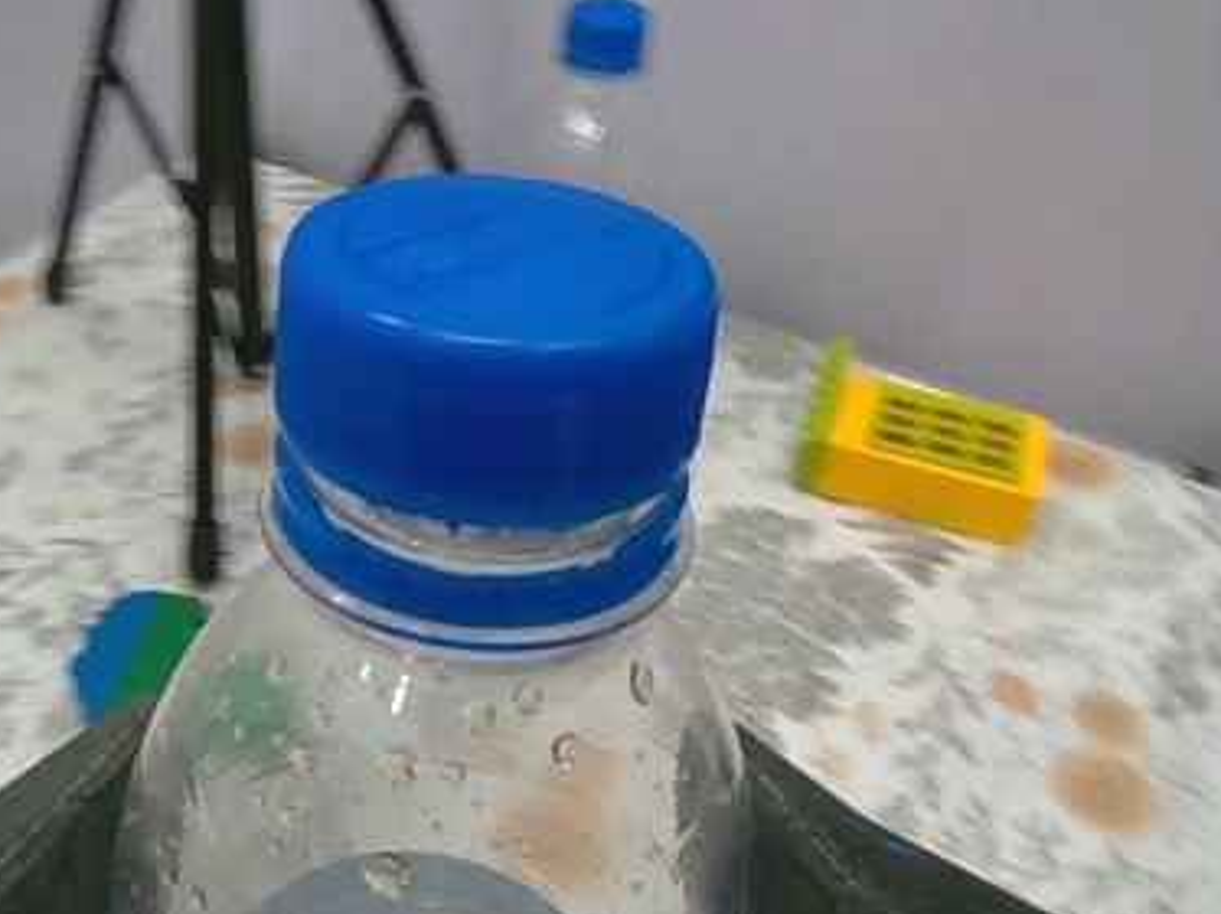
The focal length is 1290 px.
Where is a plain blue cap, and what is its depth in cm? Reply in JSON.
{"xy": [494, 344], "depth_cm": 7.5}
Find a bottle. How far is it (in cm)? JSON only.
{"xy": [439, 905], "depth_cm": 9.4}
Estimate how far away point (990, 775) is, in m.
0.50
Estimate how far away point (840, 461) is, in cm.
61.0
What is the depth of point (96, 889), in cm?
11.4
